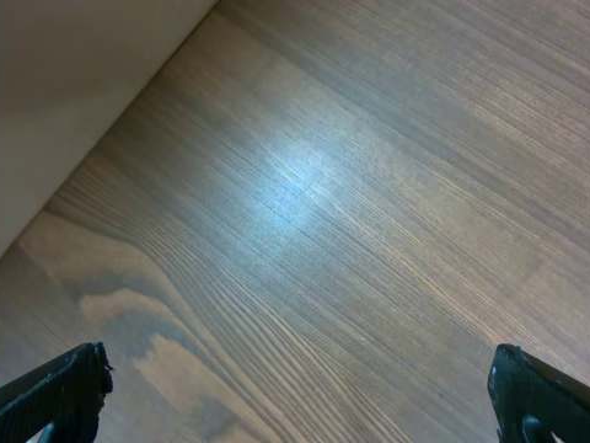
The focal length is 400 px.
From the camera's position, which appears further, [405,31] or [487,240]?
[405,31]

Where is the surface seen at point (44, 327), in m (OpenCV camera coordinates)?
(-0.298, 0.127, 0.475)

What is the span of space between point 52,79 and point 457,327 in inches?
18.84

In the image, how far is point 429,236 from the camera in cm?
42.0

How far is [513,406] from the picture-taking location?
0.086 metres

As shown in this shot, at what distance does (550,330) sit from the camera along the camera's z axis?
39.0 centimetres

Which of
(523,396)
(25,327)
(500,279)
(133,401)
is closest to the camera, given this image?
(523,396)

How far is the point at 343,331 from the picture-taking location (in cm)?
42.0

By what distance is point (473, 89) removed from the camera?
0.433 meters

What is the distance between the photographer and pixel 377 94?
0.449 meters

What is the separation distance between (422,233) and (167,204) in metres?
0.290

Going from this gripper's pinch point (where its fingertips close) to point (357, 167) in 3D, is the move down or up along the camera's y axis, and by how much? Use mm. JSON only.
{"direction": "up", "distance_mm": 93}

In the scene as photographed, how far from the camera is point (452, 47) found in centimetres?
44.3

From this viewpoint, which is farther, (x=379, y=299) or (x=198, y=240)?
(x=198, y=240)

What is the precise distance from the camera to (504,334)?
0.396 metres

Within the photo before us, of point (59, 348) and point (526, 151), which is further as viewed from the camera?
point (59, 348)

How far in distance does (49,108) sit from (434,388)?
0.490m

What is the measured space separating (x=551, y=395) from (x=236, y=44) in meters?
0.495

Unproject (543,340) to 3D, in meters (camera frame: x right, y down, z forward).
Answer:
(0.248, 0.118, 0.390)

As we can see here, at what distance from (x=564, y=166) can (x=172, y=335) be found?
18.09 inches

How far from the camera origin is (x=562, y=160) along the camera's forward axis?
1.343 ft

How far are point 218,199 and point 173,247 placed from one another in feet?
0.248

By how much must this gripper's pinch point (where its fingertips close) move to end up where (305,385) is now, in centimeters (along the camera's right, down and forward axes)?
(1.1, 13.9, 32.4)

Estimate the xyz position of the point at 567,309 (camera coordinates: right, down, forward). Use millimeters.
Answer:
(272, 88, 390)

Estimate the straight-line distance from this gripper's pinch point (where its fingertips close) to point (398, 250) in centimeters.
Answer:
34.6

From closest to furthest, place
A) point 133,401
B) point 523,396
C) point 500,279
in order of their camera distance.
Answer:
point 523,396 → point 500,279 → point 133,401

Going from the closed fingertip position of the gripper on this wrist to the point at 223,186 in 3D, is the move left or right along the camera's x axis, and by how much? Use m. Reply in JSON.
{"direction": "left", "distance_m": 0.083}
